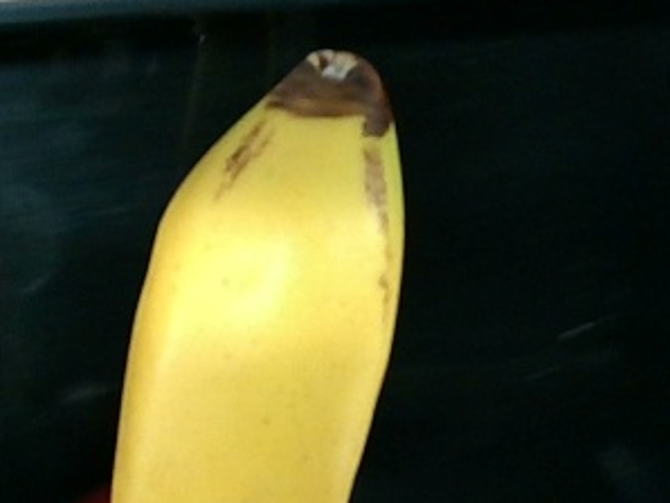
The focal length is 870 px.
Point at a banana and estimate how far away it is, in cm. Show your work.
Pixel: (261, 331)
Endpoints: (119, 424), (357, 471)
Apparent size = sqrt((357 - 119)^2 + (471 - 424)^2) = 243 px
Actual size: about 3.4 cm
Distance from the camera = focal length * actual size / apparent size = 870 * 3.4 / 243 = 12.2 cm
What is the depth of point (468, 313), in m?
0.28
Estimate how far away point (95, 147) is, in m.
0.25
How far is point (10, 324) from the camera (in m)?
0.27
